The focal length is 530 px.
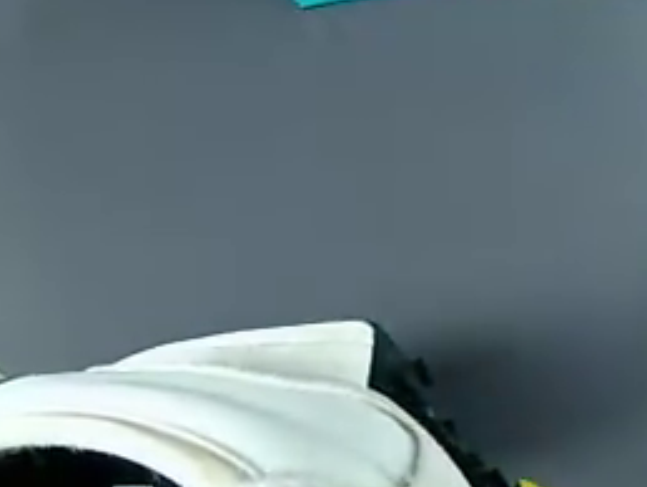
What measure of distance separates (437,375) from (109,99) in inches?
13.14

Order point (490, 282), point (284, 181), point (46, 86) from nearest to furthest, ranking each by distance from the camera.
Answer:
point (490, 282), point (284, 181), point (46, 86)

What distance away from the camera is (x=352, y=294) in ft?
1.154

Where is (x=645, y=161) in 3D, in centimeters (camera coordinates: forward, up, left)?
(35.2, 7.0, -24.6)

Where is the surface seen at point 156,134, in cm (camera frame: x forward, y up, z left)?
(38.8, 8.3, 13.2)

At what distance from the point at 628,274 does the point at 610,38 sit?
206 millimetres

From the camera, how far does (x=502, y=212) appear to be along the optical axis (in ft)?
1.160

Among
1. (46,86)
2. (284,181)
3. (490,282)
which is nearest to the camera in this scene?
(490,282)

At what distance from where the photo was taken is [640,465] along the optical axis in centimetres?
30.8

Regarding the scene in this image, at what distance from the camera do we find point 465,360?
1.105ft

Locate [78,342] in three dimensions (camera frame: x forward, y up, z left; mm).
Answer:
(364, -67, 189)

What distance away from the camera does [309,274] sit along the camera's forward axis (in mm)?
357

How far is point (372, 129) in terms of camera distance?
1.224 feet

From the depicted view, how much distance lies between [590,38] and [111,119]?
0.394m

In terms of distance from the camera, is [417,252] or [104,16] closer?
[417,252]

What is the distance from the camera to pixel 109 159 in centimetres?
38.8

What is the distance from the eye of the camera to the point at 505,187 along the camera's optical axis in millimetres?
357

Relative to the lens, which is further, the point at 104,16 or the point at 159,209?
the point at 104,16

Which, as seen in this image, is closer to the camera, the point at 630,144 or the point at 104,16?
the point at 630,144

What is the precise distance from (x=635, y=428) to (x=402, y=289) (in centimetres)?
20.0

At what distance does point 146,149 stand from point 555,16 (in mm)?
342

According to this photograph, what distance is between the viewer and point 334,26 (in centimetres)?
39.3

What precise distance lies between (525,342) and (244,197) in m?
0.221
